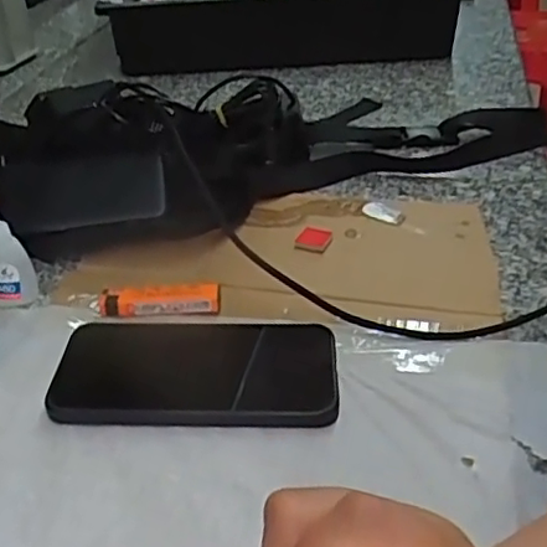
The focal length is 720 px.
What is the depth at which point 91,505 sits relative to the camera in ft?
1.170

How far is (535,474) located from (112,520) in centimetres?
21.2

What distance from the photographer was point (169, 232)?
545mm

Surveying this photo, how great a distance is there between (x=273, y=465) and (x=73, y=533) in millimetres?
103

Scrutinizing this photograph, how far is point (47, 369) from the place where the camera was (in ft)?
1.412

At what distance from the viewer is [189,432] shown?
393mm

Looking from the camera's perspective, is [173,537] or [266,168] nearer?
[173,537]

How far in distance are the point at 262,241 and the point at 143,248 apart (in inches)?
3.64

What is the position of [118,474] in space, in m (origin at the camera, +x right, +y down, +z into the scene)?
(-0.080, 0.103, 0.371)

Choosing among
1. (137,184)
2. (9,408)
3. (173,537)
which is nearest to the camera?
(173,537)

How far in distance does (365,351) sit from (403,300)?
0.061 m

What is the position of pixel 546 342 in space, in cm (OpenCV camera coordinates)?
(17.1, 4.3, 45.9)

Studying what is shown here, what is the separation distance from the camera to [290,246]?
0.551 meters

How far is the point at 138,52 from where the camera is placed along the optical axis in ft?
2.849

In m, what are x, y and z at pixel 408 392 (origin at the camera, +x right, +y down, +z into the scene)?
(0.077, 0.067, 0.414)

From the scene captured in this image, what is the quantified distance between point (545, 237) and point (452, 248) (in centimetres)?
7.4

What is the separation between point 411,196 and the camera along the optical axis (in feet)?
2.030

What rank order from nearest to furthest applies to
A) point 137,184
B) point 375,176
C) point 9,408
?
point 9,408
point 137,184
point 375,176

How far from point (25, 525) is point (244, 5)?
25.70 inches

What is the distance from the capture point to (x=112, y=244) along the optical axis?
55.3 centimetres

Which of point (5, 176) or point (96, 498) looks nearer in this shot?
point (96, 498)

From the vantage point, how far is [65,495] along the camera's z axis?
1.187 ft

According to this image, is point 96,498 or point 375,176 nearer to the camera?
point 96,498
